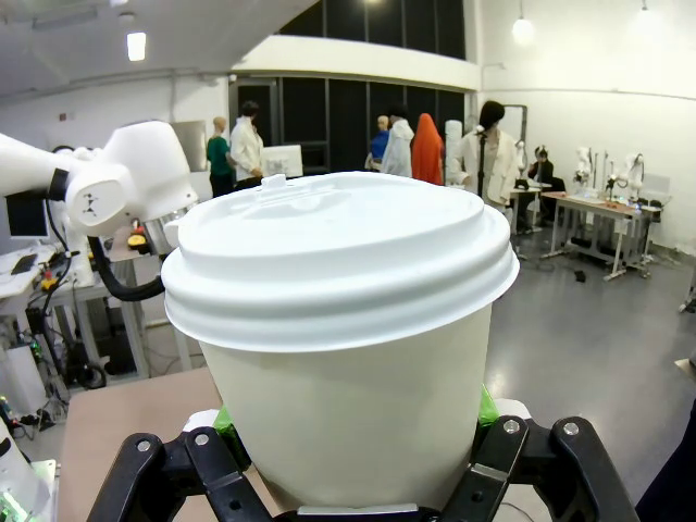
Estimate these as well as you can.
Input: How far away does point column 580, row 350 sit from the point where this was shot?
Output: 2.458 meters
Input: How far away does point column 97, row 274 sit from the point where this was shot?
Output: 1.944 meters
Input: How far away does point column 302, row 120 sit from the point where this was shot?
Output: 6.566 meters
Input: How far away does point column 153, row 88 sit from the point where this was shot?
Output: 5.235 meters
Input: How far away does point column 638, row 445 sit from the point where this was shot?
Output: 1.509 meters
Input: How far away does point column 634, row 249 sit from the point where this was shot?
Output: 4.195 meters
